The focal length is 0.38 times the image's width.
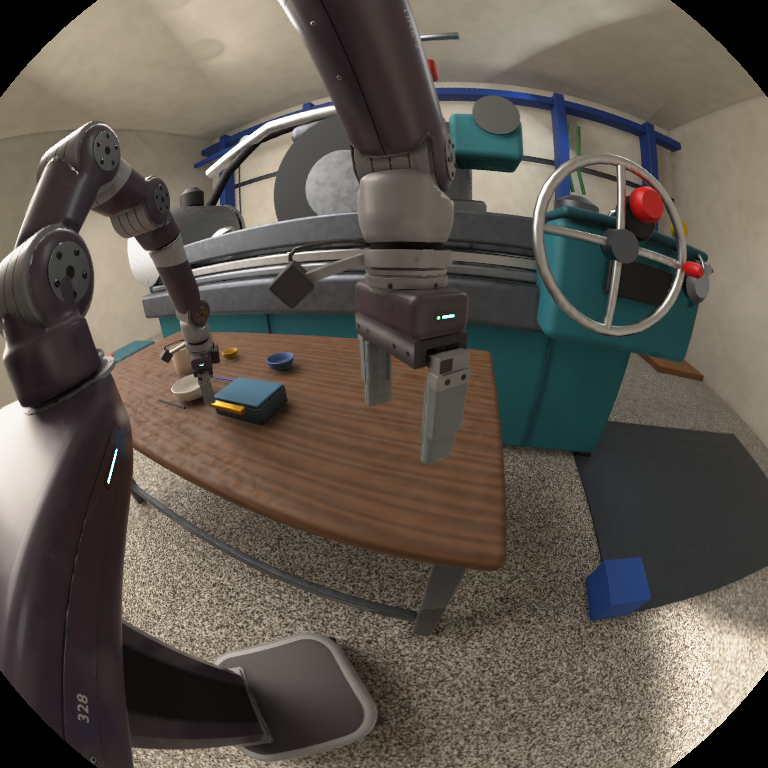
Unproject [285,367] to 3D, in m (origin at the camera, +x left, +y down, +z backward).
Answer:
(0.336, -0.056, -0.944)

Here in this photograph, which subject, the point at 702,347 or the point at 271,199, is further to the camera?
the point at 271,199

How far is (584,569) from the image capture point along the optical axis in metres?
0.920

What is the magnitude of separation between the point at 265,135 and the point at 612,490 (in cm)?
404.0

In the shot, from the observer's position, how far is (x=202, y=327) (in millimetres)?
539

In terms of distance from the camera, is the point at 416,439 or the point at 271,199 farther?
the point at 271,199

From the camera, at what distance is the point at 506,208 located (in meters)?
3.920

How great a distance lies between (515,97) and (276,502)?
5700 mm

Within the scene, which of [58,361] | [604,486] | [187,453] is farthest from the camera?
[604,486]

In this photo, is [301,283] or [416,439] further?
[416,439]

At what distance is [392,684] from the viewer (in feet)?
2.011

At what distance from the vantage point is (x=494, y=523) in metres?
0.426

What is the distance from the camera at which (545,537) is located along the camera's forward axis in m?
1.129

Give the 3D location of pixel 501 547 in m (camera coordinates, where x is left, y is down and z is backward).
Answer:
(-0.188, 0.261, -0.384)

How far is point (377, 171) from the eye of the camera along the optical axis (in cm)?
15.6

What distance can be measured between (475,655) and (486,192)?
215.00 inches

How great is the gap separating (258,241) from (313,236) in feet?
1.261

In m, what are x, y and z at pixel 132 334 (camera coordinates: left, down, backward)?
(4.844, -0.953, -4.018)

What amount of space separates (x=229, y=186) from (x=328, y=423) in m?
6.777

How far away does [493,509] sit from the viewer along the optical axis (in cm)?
45.3

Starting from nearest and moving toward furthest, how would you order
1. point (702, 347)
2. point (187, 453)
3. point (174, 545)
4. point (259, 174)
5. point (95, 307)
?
point (187, 453) → point (174, 545) → point (702, 347) → point (95, 307) → point (259, 174)

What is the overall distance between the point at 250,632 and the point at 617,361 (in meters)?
2.206

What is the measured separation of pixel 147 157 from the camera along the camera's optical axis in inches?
118.90
